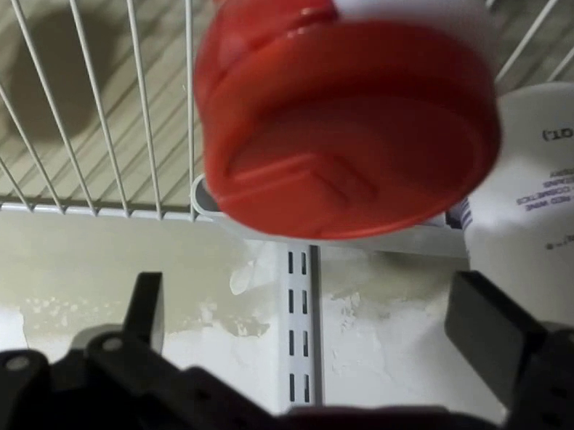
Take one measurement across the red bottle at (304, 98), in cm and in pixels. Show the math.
True size ≈ 5.8 cm
Edge pixels: (195, 98), (495, 98)
Size in the image = 495 - 195 = 300 px
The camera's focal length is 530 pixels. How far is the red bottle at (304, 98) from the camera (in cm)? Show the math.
Depth = focal length · true size / size in the image = 530 · 5.8 / 300 = 10.2 cm
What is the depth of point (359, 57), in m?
0.09
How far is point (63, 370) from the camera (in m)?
0.11
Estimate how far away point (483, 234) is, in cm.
24.9
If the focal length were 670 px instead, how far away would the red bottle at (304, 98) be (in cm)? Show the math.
Depth = focal length · true size / size in the image = 670 · 5.8 / 300 = 13.0 cm
